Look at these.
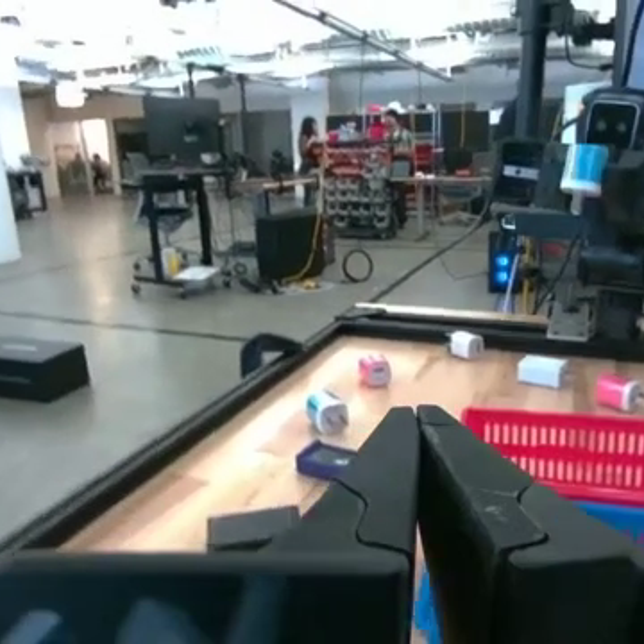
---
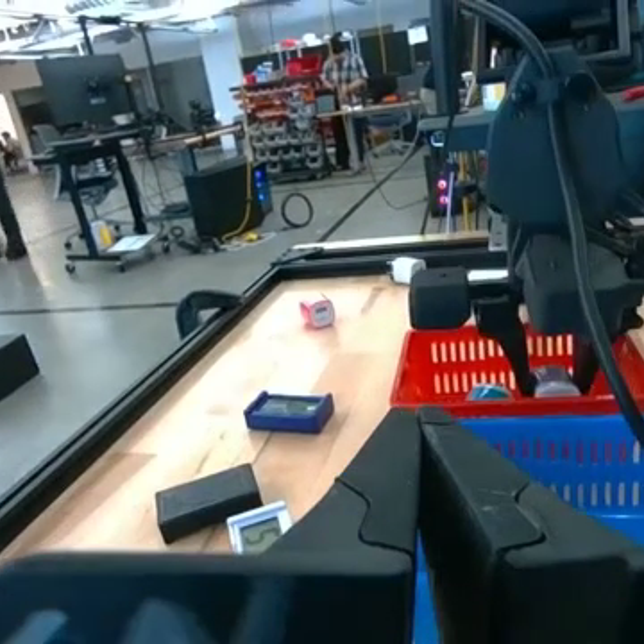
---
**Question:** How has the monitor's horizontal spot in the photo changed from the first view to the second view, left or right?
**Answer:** Left

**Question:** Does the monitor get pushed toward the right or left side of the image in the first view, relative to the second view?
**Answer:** Right

